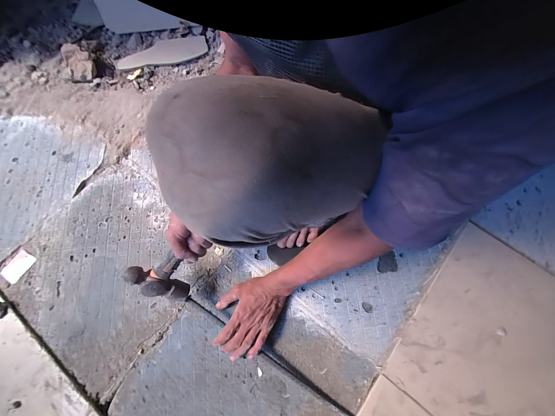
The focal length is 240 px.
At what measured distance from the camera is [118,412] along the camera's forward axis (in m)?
0.456

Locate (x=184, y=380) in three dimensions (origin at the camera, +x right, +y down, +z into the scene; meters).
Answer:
(-0.187, 0.346, 0.471)

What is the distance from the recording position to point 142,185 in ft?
1.952

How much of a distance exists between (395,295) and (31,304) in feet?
2.622

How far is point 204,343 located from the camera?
0.490 metres

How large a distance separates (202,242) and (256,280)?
0.168m

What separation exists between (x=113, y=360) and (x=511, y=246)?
902 millimetres

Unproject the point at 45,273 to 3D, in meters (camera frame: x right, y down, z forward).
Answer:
(-0.524, 0.149, 0.532)

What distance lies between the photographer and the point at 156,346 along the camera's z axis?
0.490m

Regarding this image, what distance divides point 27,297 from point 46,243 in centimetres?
11.9

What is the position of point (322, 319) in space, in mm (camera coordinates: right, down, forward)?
(96, 237, 501)

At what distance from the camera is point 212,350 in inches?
19.15

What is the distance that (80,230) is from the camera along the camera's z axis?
0.561 metres

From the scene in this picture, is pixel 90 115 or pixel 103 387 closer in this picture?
pixel 103 387

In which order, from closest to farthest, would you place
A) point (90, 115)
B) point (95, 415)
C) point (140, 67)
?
point (95, 415), point (90, 115), point (140, 67)

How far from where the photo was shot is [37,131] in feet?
2.086

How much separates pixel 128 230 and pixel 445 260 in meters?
0.739

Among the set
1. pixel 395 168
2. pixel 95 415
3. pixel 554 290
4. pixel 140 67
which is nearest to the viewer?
pixel 395 168

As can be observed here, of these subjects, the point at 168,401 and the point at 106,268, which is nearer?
the point at 168,401

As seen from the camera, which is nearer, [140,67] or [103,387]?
[103,387]

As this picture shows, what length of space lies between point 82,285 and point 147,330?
185 millimetres

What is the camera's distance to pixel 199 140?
0.133 metres

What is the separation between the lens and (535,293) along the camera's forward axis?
50.6cm
